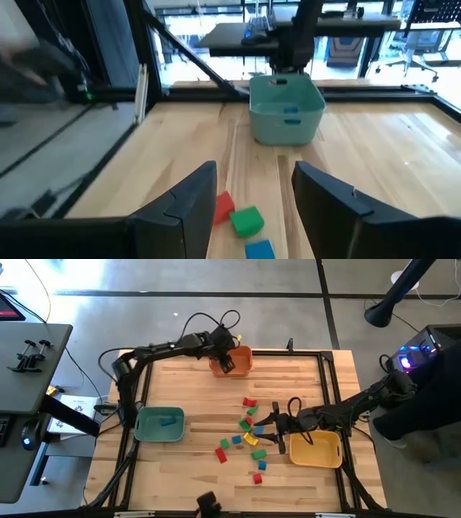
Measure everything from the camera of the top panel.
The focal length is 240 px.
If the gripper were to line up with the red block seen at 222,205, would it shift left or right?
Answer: Left
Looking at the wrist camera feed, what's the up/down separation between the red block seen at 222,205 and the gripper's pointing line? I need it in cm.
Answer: 15 cm down
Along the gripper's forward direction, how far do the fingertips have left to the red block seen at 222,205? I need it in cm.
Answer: 17 cm
